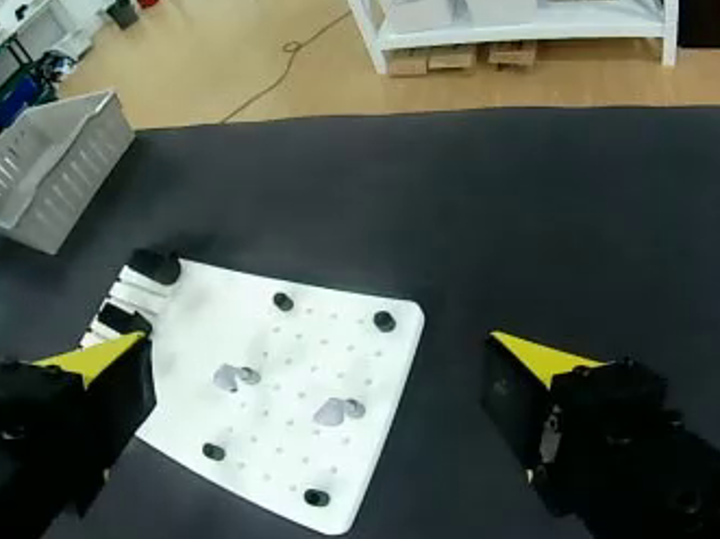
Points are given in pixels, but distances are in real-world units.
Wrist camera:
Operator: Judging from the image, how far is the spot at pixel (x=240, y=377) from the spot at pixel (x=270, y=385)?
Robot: about 21 mm
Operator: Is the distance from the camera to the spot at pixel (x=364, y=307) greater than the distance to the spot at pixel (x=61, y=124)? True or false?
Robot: false
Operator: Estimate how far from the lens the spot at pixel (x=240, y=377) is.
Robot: about 298 mm
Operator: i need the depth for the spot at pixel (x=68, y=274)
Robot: about 461 mm
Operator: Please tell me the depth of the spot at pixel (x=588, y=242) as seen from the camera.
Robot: about 284 mm
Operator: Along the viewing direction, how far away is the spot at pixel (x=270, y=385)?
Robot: about 305 mm
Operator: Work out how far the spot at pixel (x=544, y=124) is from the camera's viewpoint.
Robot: about 348 mm
